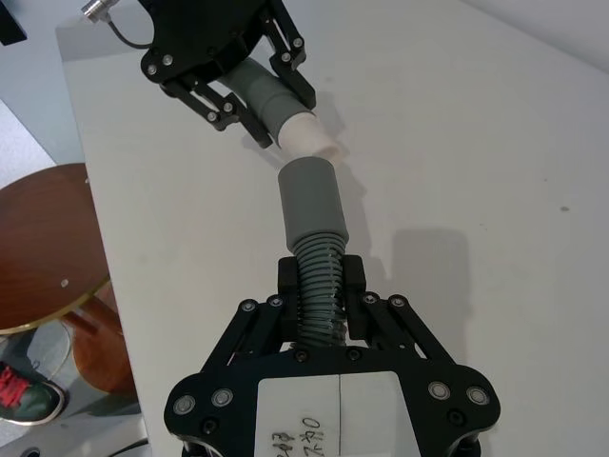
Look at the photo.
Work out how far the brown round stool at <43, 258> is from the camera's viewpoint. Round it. 64 centimetres, roughly.
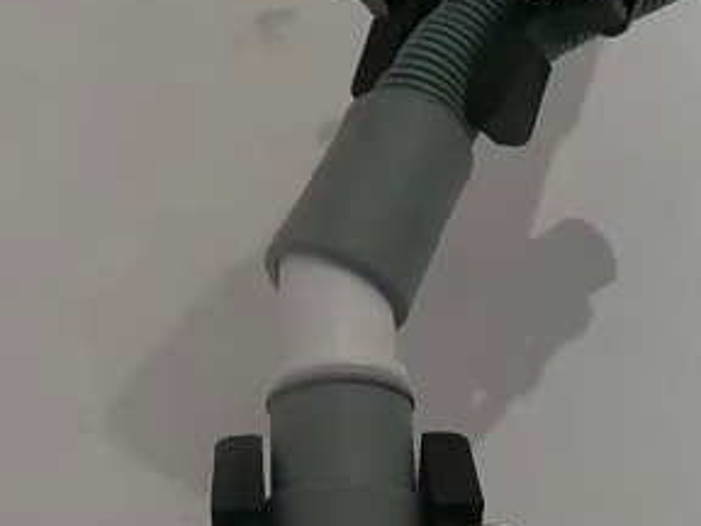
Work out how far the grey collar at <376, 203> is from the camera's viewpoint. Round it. 17 centimetres, roughly.
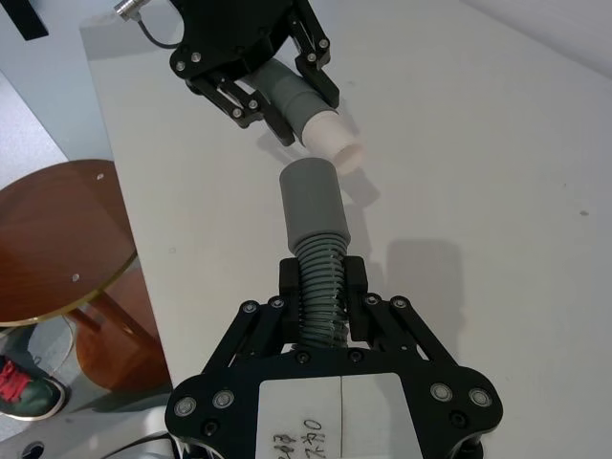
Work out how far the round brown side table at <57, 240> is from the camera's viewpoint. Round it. 67 centimetres, roughly.
